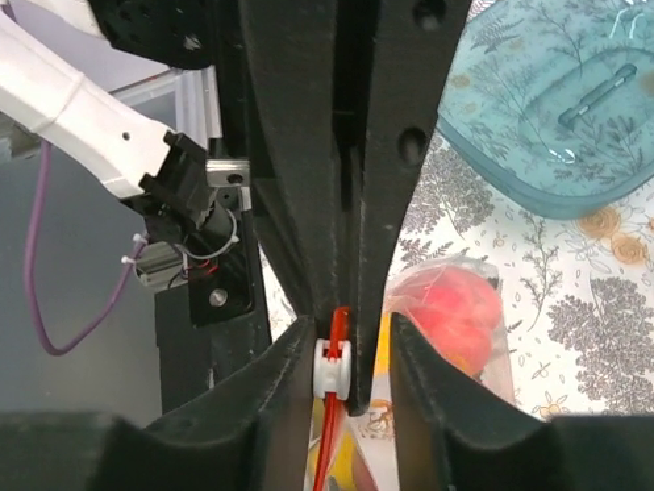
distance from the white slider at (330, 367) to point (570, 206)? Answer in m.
Close to 0.343 meters.
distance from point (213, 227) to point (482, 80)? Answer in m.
Close to 0.347 meters.
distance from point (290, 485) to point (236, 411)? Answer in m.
Close to 0.021 meters.
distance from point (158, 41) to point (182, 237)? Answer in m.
Close to 0.274 meters.
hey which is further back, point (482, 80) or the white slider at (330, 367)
It's point (482, 80).
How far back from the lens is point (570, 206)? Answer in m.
Maybe 0.412 meters.
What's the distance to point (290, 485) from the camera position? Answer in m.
Its depth is about 0.089 meters.
